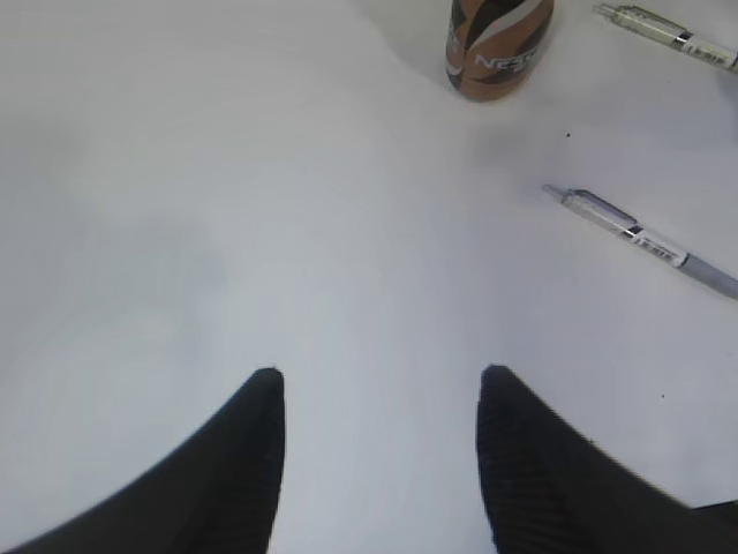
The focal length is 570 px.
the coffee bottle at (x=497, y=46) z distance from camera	315 mm.
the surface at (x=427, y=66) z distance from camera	398 mm.
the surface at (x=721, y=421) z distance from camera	356 mm.
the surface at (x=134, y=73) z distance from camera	410 mm.
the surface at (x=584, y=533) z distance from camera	67 mm.
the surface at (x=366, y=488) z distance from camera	363 mm.
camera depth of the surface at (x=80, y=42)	416 mm.
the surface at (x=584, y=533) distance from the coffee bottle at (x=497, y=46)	293 mm.
